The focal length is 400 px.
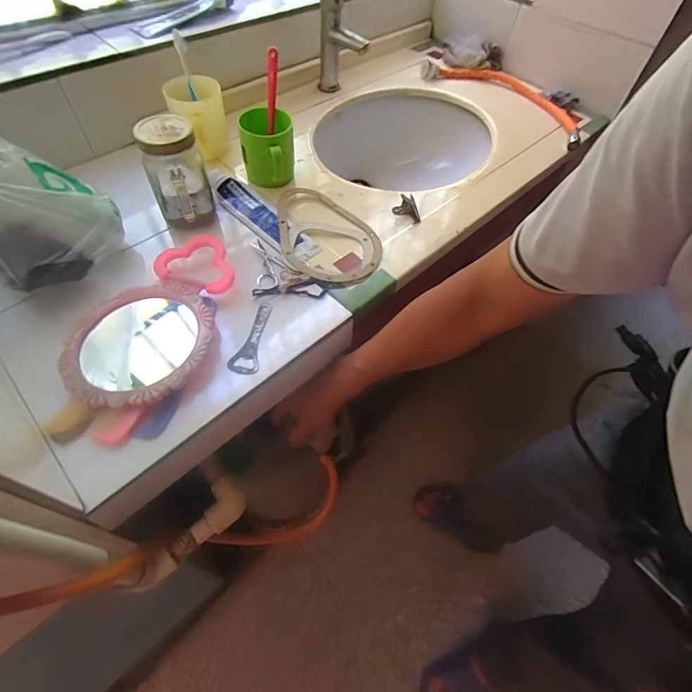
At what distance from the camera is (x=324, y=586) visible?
105.4 centimetres

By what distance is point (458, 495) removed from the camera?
41.43 inches

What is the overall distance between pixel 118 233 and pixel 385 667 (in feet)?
3.548

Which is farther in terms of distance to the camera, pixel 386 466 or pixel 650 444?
pixel 386 466

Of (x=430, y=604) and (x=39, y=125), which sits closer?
(x=39, y=125)

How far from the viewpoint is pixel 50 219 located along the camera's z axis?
1.505 feet

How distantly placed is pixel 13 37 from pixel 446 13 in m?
0.958

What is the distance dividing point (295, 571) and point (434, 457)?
0.517 m

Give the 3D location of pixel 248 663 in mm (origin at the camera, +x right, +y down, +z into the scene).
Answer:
(-234, 764, 953)

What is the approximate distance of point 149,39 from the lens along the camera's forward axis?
0.648 m

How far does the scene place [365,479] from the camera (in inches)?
47.33

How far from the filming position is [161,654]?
0.954 meters

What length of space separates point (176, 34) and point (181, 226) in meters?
0.342

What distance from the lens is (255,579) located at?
41.76 inches

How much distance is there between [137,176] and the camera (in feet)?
2.523

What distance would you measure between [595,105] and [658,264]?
2.616 ft

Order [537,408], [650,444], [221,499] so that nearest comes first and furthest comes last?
[650,444] → [221,499] → [537,408]

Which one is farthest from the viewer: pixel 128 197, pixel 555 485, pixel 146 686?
pixel 146 686

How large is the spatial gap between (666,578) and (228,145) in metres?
0.816

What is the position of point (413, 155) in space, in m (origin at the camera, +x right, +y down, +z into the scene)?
(0.160, -0.450, 0.932)

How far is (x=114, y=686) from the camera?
0.892 metres

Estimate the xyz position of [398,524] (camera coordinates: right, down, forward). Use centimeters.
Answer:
(15.3, 52.1, 115.7)

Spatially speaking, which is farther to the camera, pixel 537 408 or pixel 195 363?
pixel 537 408
